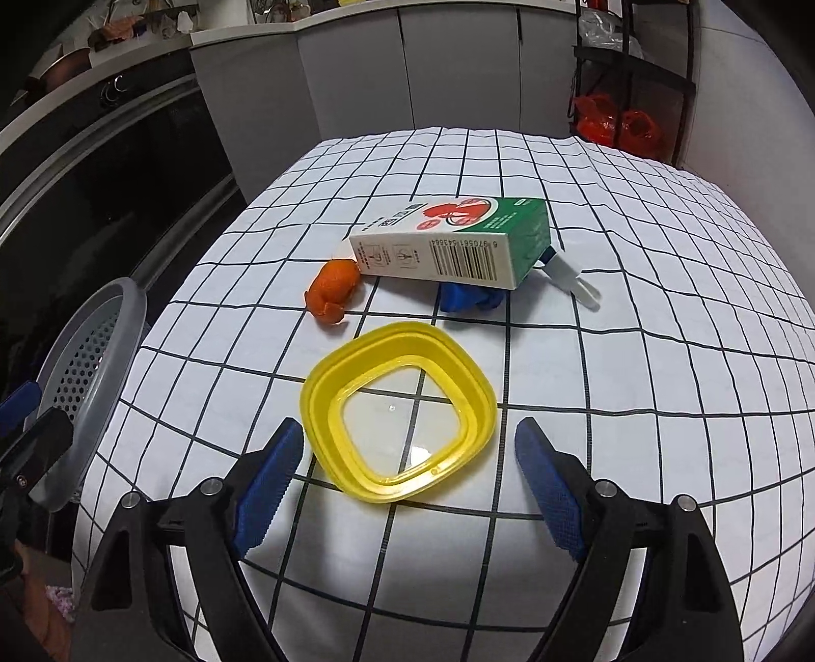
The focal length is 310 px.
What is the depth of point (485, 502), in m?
0.108
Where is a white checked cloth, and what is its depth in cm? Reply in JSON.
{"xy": [672, 350], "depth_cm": 13.1}
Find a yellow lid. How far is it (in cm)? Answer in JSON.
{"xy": [383, 350], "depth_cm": 14.5}
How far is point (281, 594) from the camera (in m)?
0.091
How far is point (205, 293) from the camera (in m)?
0.209
